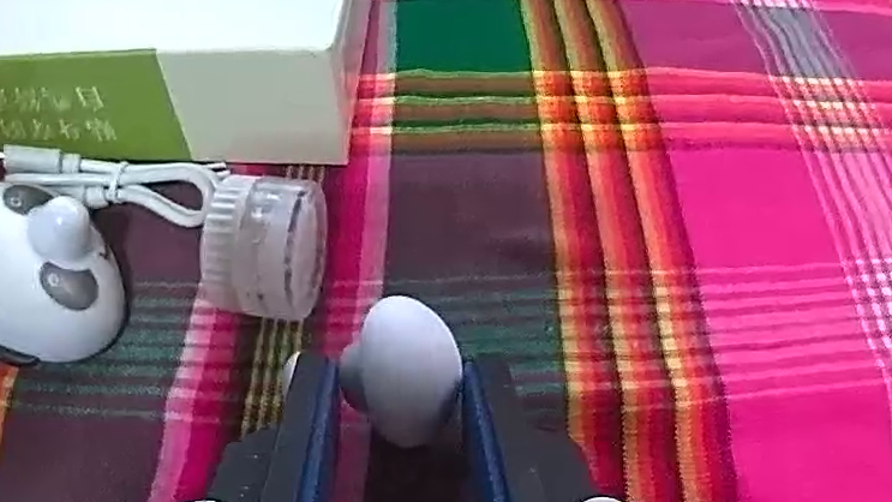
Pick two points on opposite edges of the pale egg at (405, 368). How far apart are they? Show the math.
Real size ~ 2.2 cm
Endpoints: (372, 426), (438, 314)
Size in the image = sqrt((438 - 372)**2 + (426 - 314)**2) = 130 px
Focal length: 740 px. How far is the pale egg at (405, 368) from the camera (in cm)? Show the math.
Depth = focal length * real size / size in the image = 740 * 2.2 / 130 = 12.5 cm
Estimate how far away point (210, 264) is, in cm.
13.2
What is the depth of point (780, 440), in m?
0.120
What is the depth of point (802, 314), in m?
0.138
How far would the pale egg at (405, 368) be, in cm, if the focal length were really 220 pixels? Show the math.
Depth = focal length * real size / size in the image = 220 * 2.2 / 130 = 3.7 cm
